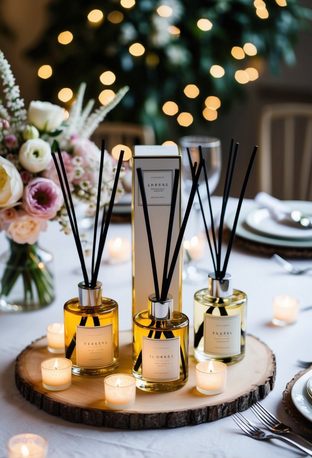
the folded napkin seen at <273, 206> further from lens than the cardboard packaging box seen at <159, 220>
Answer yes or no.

yes

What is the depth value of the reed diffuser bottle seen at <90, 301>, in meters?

I'd estimate 1.029 meters.

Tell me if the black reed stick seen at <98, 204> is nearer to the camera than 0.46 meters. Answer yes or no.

no

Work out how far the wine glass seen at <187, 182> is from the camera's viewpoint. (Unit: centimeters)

The depth is 148.3 centimeters.

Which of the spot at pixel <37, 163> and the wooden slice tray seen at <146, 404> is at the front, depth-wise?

It looks like the wooden slice tray seen at <146, 404> is nearer.

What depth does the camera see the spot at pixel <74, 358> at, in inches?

Estimated at 42.1 inches.

